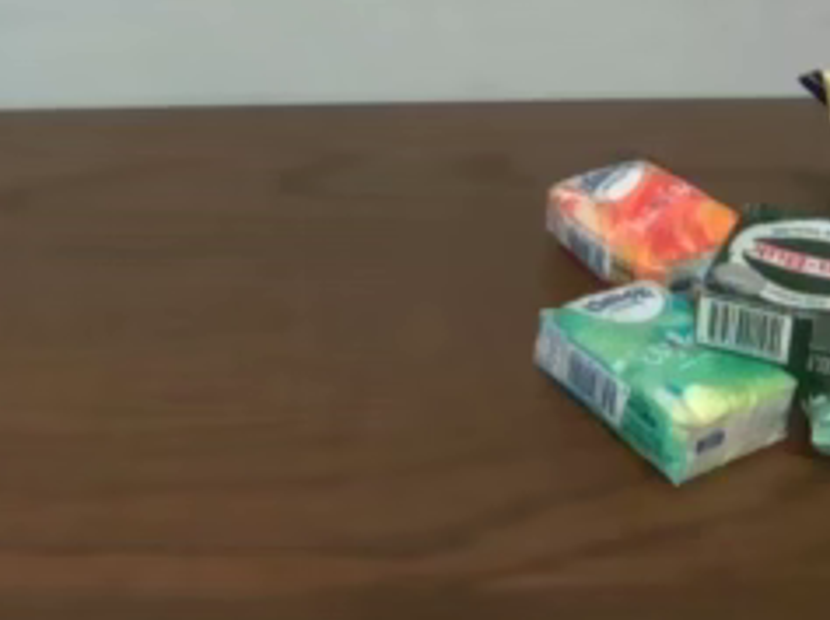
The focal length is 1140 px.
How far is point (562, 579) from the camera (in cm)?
32.7
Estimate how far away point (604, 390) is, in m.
0.38
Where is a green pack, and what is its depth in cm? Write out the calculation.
Position in the image: (691, 401)
Edge pixels: (580, 302), (755, 448)
Span in the image = sqrt((755 - 580)^2 + (448 - 302)^2) = 228 px
Actual span: about 7.6 cm
Depth = focal length * actual span / span in the image = 1140 * 7.6 / 228 = 38.0 cm
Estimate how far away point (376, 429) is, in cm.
38.4
